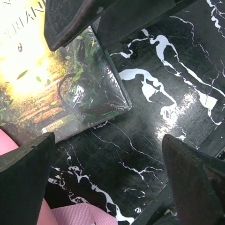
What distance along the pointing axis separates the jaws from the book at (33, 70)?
approximately 0.067 m
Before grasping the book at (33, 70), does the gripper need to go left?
yep
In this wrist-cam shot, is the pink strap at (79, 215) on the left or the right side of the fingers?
left
